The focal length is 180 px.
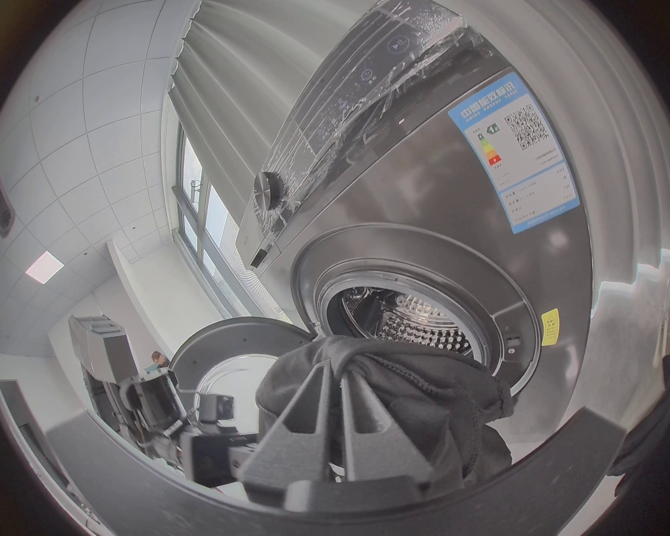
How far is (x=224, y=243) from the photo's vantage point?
2211mm

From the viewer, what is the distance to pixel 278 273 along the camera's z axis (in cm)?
37.9

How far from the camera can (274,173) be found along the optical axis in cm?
22.9

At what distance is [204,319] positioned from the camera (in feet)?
9.31

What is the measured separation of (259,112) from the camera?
632mm

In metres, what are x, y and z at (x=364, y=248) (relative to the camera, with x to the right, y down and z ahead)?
(0.036, -0.024, 0.221)

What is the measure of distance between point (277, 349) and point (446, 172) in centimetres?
42.8

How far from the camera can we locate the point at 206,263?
295.2 centimetres

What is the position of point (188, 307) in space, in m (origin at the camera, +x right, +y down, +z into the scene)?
(-2.704, 0.735, 2.741)

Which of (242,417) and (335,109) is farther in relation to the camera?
(242,417)

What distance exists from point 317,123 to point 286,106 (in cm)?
67.9

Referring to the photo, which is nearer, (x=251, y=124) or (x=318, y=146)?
(x=318, y=146)

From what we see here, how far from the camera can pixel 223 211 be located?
1816mm

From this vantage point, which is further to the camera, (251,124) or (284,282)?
(251,124)

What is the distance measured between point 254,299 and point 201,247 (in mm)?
1436

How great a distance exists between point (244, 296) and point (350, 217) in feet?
8.99

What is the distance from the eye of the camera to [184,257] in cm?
292.5

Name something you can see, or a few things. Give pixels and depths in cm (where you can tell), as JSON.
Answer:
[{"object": "drum", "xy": [411, 325], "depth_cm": 50.9}, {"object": "garment", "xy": [419, 391]}]
